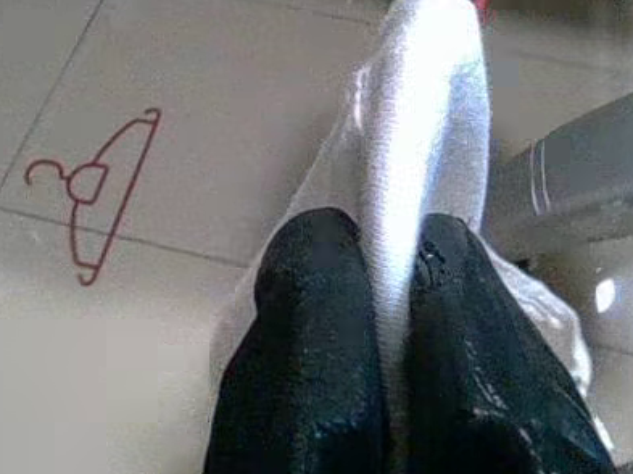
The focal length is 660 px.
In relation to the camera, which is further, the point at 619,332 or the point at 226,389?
the point at 619,332

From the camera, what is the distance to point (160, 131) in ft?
3.618

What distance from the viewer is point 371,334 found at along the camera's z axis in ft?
0.221

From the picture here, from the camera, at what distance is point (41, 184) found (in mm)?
1039

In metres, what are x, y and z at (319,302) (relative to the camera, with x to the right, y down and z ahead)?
(0.000, 0.007, 0.067)

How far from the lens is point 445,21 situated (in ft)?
0.306

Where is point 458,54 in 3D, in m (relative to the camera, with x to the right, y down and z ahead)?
(0.020, -0.026, 0.091)

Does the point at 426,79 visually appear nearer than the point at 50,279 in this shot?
Yes

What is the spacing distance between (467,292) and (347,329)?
1.4 centimetres

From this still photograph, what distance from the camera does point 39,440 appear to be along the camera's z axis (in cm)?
87.9

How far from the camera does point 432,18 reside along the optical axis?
0.093 meters

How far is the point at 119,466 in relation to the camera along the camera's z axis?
869 millimetres

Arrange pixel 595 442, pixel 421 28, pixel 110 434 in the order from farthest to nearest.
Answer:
pixel 110 434
pixel 421 28
pixel 595 442

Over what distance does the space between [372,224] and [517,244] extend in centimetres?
51.4

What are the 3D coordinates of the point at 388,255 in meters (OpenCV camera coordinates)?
(0.008, 0.002, 0.074)

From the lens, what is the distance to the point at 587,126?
19.03 inches

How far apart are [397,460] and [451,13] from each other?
6.3cm

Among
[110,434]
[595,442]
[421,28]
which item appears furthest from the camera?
[110,434]

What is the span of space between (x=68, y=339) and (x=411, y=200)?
0.951 metres

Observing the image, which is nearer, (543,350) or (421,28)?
(543,350)

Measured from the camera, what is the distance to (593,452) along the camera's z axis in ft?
0.204
